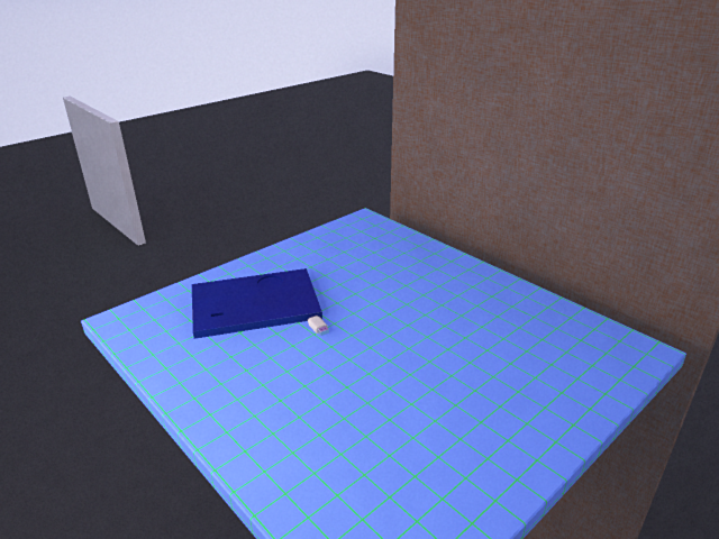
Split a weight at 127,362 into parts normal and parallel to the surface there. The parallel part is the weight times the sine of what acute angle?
1 degree.

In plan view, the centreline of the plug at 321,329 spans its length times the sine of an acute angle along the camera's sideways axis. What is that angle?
31 degrees.

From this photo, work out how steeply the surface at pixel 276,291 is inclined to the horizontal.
5 degrees.

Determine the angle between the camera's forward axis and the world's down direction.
59 degrees.

